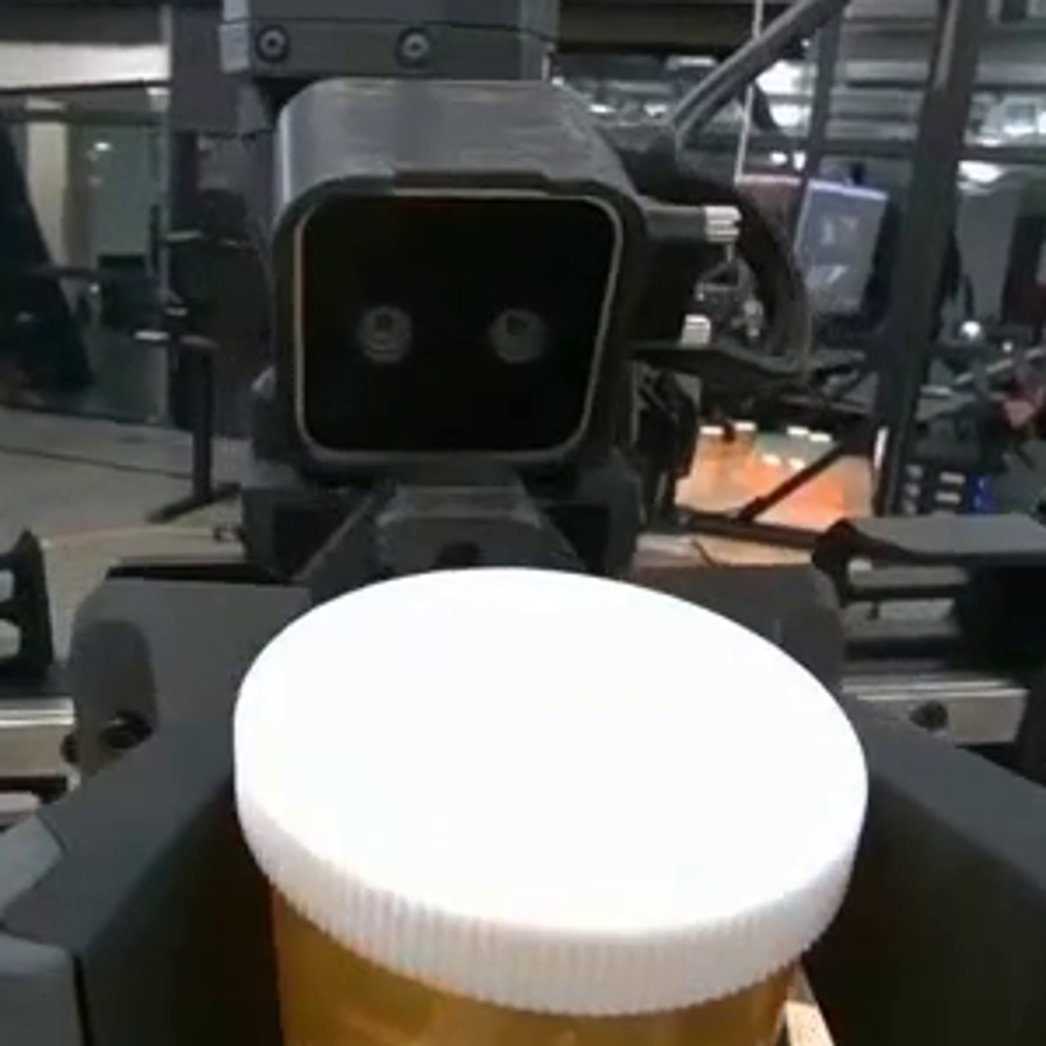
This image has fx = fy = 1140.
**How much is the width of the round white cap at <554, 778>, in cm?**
around 4.2 cm

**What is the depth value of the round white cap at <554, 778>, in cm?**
around 7.5 cm

